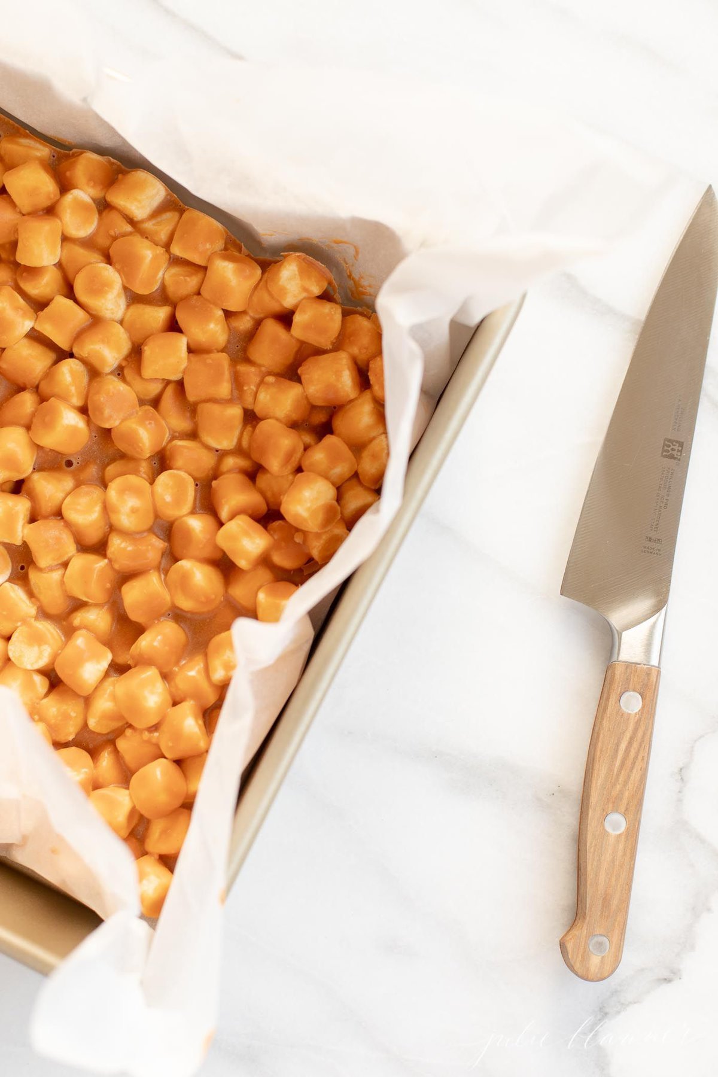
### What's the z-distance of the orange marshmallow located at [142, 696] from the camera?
Around 39.5 centimeters.

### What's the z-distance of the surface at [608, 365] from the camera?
Maybe 44.4 centimeters.

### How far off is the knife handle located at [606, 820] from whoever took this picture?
42.8 centimeters.

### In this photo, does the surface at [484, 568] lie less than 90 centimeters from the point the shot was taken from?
Yes.

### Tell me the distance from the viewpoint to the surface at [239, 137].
Approximately 38.6 centimeters.

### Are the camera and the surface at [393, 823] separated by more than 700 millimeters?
No.

